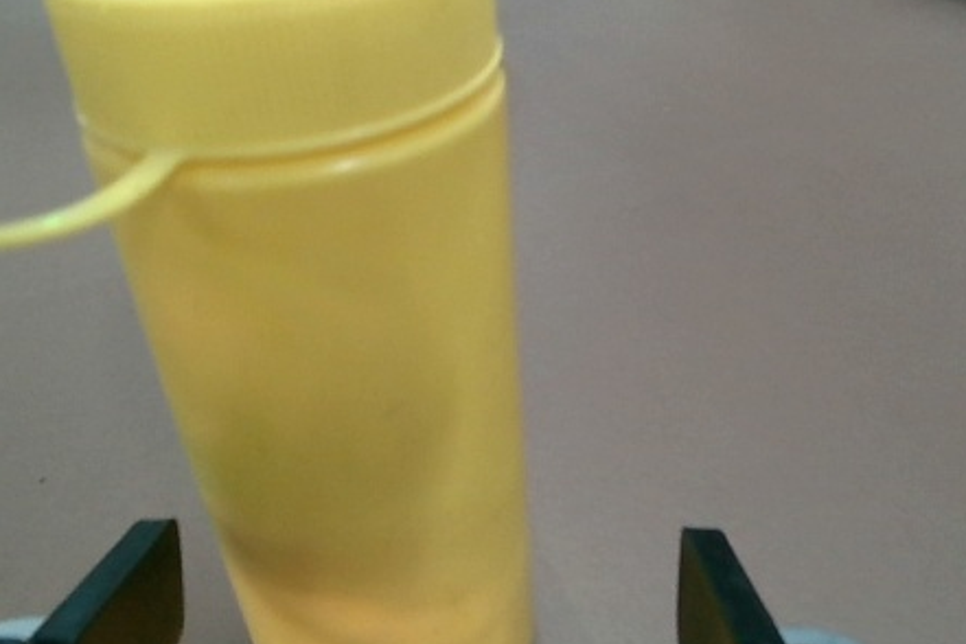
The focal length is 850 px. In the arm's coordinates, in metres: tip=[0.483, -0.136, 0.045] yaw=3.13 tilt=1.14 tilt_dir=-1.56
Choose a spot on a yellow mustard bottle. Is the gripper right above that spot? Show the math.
Yellow mustard bottle: pixel (281, 27)
Spot straight below the gripper: (437, 546)
Gap right in the image ≈ -0.006 m
Gap up in the image ≈ -0.015 m, after correcting for the viewing angle (in raw pixels, the point is above the landing spot)
Image right, in the arm's axes = (cos(yaw), sin(yaw)) = (cos(3.13), sin(3.13)) = (-1.000, 0.012)
Image up, in the arm's axes = (-sin(yaw), cos(yaw)) = (-0.012, -1.000)
Move = gap right × image right + gap up × image up = -0.006 × (-1.000, 0.012) + (-0.015) × (-0.012, -1.000) = (0.006, 0.015) m
New position = tip + move = (0.483, -0.136) + (0.006, 0.015) = (0.489, -0.121) m
Length of the move = √(0.006² + 0.015²) = 0.016 m
Lined up (within 0.02 m)? 0.016 < 0.02, so yes
